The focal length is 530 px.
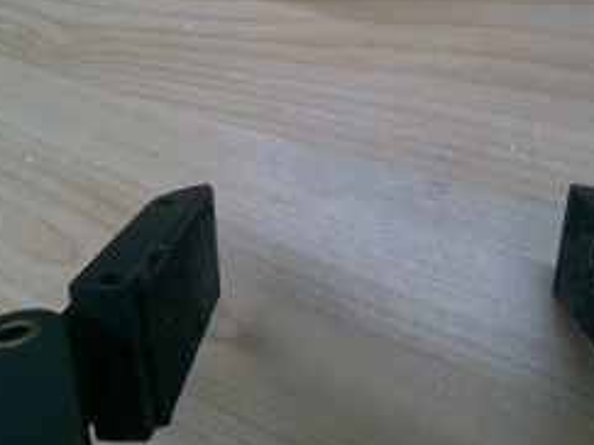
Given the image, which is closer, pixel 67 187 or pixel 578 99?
pixel 578 99

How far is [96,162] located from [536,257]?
0.112 meters

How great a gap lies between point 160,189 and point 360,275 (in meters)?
0.056

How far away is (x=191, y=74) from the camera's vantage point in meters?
0.155

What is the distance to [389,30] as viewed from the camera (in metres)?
0.147

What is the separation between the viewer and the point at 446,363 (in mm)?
101

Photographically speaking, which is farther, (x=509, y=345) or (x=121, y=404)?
(x=509, y=345)

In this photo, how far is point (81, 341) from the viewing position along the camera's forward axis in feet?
0.232

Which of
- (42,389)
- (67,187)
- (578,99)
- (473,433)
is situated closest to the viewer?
(42,389)

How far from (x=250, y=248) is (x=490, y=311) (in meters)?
0.054

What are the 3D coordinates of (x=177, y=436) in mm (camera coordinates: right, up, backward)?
(-23, -41, -107)

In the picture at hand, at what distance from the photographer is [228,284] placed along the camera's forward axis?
4.71 inches

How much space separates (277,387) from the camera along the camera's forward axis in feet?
0.350

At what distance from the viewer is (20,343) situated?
0.216ft

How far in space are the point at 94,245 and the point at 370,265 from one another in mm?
67

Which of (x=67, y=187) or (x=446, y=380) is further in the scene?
(x=67, y=187)

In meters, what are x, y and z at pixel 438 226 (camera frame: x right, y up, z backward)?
(0.031, -0.001, -0.115)

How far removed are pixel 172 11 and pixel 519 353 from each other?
14.3 centimetres

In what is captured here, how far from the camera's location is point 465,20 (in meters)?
0.143

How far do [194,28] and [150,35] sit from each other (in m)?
0.014

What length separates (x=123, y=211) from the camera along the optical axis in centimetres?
13.6

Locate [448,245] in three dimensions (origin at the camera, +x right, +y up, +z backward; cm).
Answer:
(3.3, -0.5, -11.2)

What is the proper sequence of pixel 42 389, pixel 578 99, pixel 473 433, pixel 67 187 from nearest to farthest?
pixel 42 389, pixel 473 433, pixel 578 99, pixel 67 187
